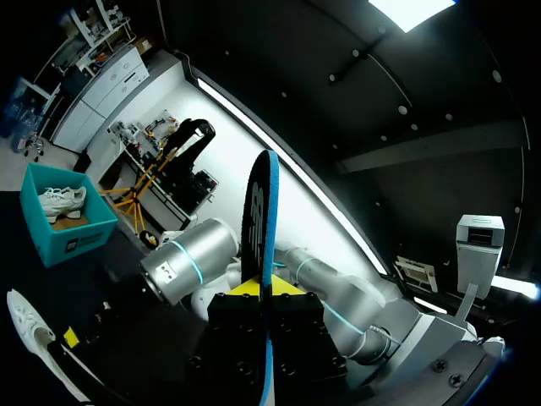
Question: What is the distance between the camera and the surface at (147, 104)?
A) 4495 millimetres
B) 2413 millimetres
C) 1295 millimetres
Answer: B

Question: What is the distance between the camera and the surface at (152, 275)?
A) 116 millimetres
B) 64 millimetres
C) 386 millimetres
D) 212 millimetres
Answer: D

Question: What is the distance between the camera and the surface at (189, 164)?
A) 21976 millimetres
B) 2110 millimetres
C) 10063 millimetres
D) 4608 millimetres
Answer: B

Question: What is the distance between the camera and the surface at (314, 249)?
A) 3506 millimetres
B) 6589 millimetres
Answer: A

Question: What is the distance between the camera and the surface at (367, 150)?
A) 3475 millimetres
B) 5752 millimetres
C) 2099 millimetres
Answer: C

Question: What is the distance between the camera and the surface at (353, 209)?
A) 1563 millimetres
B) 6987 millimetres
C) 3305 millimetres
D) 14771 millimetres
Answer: C

